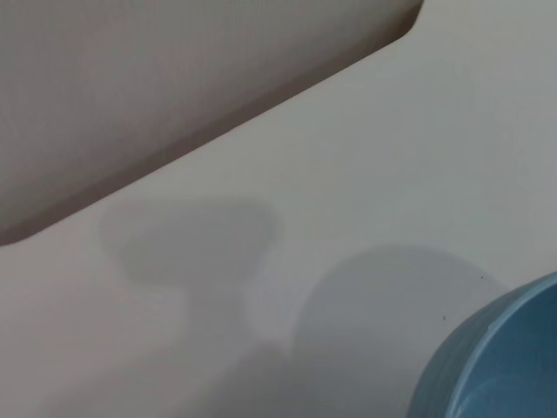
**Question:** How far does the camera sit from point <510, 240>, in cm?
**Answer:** 33.8

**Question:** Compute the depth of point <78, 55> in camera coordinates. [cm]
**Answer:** 28.0

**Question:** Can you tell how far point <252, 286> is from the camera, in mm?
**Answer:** 315

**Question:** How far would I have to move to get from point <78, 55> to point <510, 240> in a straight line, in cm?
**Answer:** 27.7

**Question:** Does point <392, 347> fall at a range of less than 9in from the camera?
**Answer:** No.

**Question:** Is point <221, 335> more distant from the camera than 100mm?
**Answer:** Yes.

